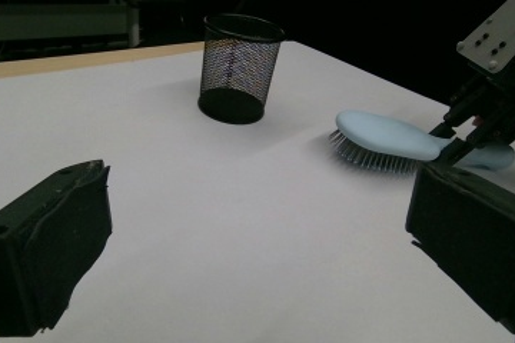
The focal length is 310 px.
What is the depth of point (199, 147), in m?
0.314
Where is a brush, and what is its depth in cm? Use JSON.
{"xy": [378, 143], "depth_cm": 30.3}
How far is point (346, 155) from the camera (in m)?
0.343
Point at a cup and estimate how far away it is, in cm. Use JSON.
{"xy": [243, 39], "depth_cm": 29.7}
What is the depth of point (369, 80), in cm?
57.0
